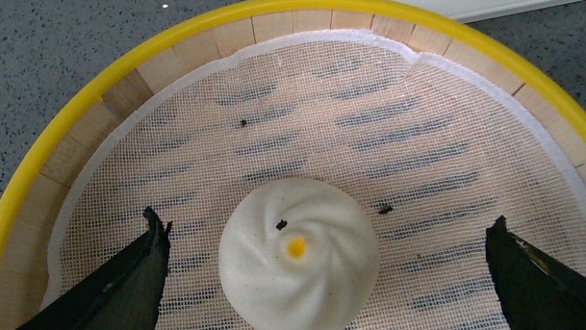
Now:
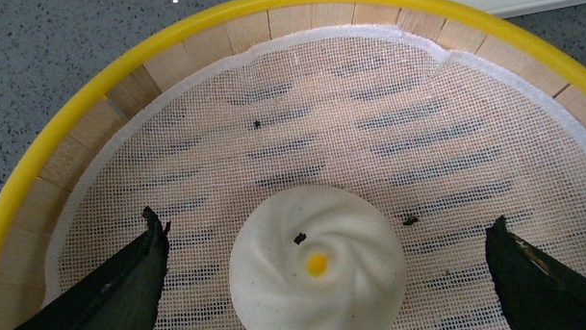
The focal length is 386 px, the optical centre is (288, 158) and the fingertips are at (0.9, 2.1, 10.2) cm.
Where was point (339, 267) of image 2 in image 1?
[317, 250]
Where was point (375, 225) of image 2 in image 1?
[351, 213]
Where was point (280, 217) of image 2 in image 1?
[264, 207]
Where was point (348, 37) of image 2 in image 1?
[327, 40]
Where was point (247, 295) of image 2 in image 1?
[235, 278]
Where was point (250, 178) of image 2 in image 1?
[238, 173]
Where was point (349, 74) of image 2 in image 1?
[329, 75]
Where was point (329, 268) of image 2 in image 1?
[308, 252]
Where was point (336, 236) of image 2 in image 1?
[314, 222]
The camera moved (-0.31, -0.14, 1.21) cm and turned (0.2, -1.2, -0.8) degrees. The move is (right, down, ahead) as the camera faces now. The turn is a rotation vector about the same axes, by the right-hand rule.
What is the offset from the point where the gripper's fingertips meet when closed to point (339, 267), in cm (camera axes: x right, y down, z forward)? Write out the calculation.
Same point in image 1: (317, 250)
Lens distortion: small
With the camera's turn undone = (317, 250) rotated by (-0.2, 1.2, 0.8) degrees = (324, 252)
Shift in x = 324 − 339 = -15 px
Pixels from centre = 324 − 288 = 36 px
Depth = (focal length × move right − pixels from centre × move ahead) / shift = (386 × (-0.31) − 36 × 1.21) / (-15) = (-119.66 − 43.56) / (-15) = -163.22 / (-15) = 10.9 cm
Right of the camera = (x − centre x) × depth / focal length = (339 − 288) × 10.9 / 386 = 1.4 cm
Down from the camera = (y − centre y) × depth / focal length = (267 − 158) × 10.9 / 386 = 3.1 cm
Offset = (right, down, depth) − fingertips = (1.4, 3.1, 10.9) − (0.9, 2.1, 10.2) = (0.5, 1.0, 0.7) cm
Would the fingertips close on that exact spot? maybe
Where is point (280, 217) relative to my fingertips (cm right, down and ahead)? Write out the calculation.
Same point in image 1: (264, 207)
Lens distortion: small
With the camera's turn undone = (264, 207) rotated by (-0.2, 1.2, 0.8) degrees = (271, 208)
Shift in x = 271 − 280 = -9 px, too small to triangulate
Depth by eye ≈ 11.8 cm
Right of the camera = (x − centre x) × depth / focal length = (280 − 288) × 11.8 / 386 = -0.2 cm
Down from the camera = (y − centre y) × depth / focal length = (217 − 158) × 11.8 / 386 = 1.8 cm
Offset = (right, down, depth) − fingertips = (-0.2, 1.8, 11.8) − (0.9, 2.1, 10.2) = (-1.1, -0.3, 1.6) cm
Would the fingertips close on that exact spot? no
